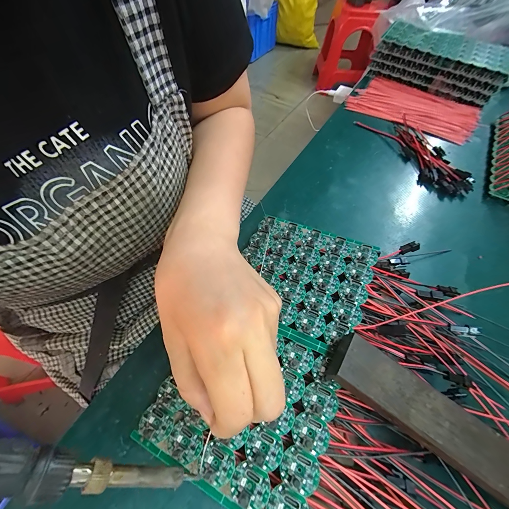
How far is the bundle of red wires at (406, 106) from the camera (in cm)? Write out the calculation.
Edges: (349, 95), (472, 134)
True size: about 20.6 cm
Size in the image = sqrt((472 - 349)^2 + (134 - 95)^2) = 129 px
Focal length: about 250 px
Distance = focal length * true size / size in the image = 250 * 20.6 / 129 = 39.9 cm
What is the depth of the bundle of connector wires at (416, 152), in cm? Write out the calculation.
Edges: (354, 122), (472, 189)
True size: about 18.3 cm
Size in the image = sqrt((472 - 354)^2 + (189 - 122)^2) = 136 px
Distance = focal length * true size / size in the image = 250 * 18.3 / 136 = 33.6 cm
